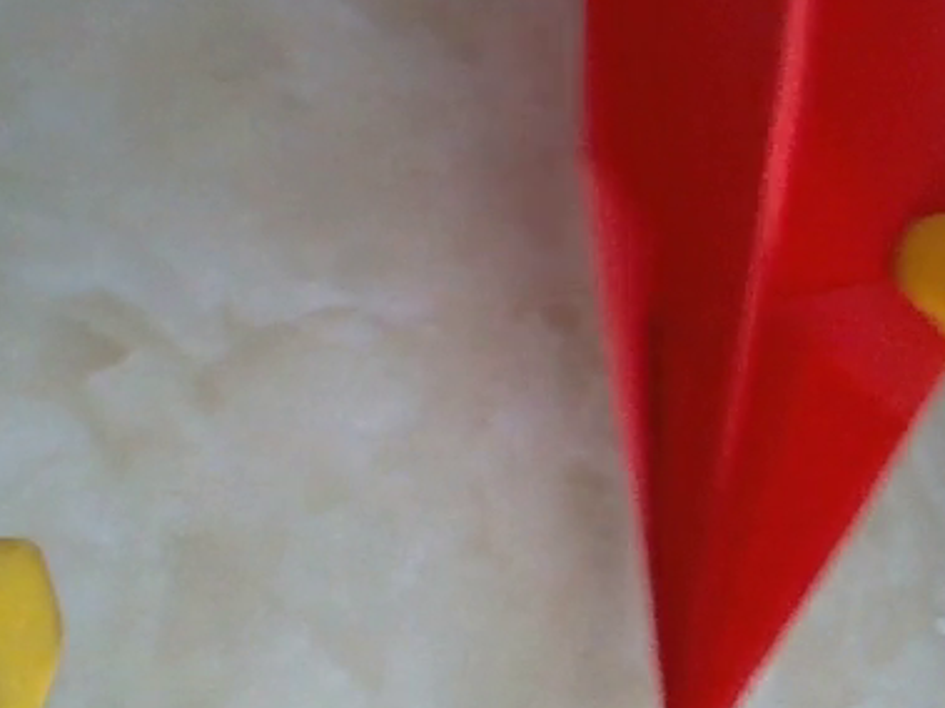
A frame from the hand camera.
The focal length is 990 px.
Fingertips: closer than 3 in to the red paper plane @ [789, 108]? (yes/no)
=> No.
